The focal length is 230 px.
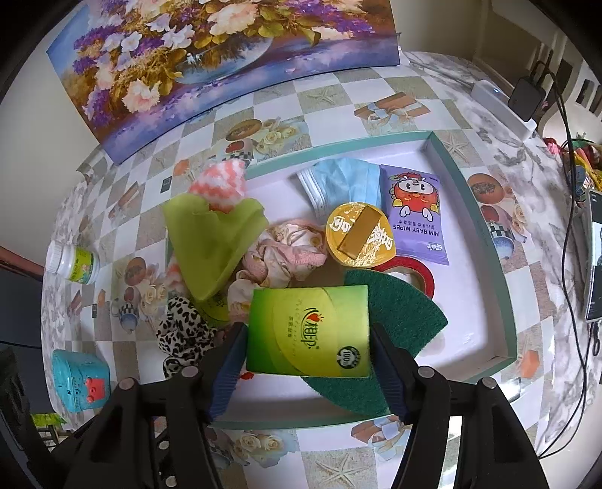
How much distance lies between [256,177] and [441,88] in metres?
0.312

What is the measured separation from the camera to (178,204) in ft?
0.583

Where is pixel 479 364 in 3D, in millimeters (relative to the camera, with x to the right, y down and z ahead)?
(156, 89, 148)

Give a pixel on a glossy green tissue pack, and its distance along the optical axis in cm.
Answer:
(309, 331), 10.5 cm

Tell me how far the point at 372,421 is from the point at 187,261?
208mm

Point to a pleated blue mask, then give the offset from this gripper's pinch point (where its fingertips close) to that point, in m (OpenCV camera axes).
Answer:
(339, 181), offset (0.028, -0.109, 0.060)

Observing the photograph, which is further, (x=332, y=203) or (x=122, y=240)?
(x=122, y=240)

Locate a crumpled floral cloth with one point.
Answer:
(286,248)

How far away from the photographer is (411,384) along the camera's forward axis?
0.223 feet

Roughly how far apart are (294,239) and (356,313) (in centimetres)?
9.9

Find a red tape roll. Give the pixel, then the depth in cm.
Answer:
(421,275), 16.4 cm

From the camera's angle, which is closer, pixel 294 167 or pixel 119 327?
pixel 294 167

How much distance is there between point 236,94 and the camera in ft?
0.970

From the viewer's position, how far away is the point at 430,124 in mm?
218

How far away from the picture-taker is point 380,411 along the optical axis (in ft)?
0.432

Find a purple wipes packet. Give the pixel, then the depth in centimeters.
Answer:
(414, 214), 17.5 centimeters

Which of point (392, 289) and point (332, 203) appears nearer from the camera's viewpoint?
point (392, 289)

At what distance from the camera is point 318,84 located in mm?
269

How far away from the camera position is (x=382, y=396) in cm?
13.2

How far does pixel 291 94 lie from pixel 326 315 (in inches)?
12.67

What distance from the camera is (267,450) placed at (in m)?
0.167

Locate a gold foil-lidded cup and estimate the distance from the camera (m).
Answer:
(361, 233), 0.156 m

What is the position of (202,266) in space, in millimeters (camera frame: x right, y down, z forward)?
(-84, 1, 176)
